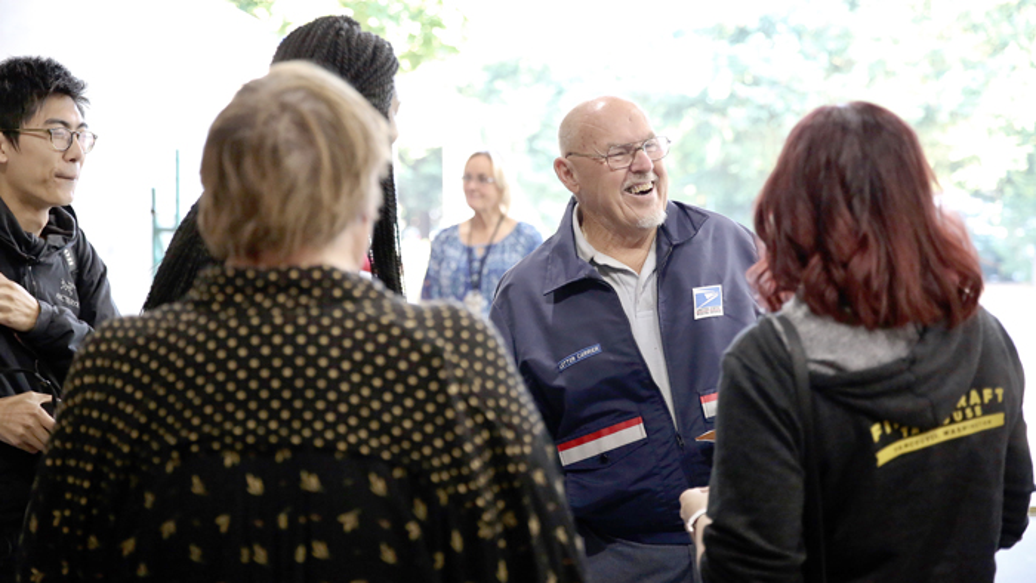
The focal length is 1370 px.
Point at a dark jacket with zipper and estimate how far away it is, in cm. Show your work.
Pixel: (617, 375)
Opposite edges: (617, 537), (671, 203)
Span in pixels = sqrt((671 - 617)^2 + (537 - 203)^2) = 338 px
True span ≈ 54.5 cm
Distance = focal length * true span / span in pixels = 1370 * 54.5 / 338 = 220.9 cm
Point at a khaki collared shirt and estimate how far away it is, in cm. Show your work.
Pixel: (634, 304)
Opposite edges: (577, 204), (675, 418)
Span in pixels = sqrt((675 - 577)^2 + (418 - 204)^2) = 235 px
True span ≈ 39.1 cm
Distance = focal length * true span / span in pixels = 1370 * 39.1 / 235 = 227.9 cm
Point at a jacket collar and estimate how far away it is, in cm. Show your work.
Pixel: (582, 270)
Opposite edges: (546, 264), (708, 218)
Span in pixels = sqrt((708 - 546)^2 + (264 - 218)^2) = 168 px
True span ≈ 28.2 cm
Distance = focal length * true span / span in pixels = 1370 * 28.2 / 168 = 230.0 cm
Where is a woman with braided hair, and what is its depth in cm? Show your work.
Pixel: (372, 85)
Opposite edges: (147, 309), (387, 43)
Span in pixels = sqrt((387 - 147)^2 + (309 - 43)^2) = 358 px
True span ≈ 47.7 cm
Distance = focal length * true span / span in pixels = 1370 * 47.7 / 358 = 182.5 cm
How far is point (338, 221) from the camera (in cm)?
145.4
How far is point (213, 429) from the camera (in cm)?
145.6
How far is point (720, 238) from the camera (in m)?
2.296
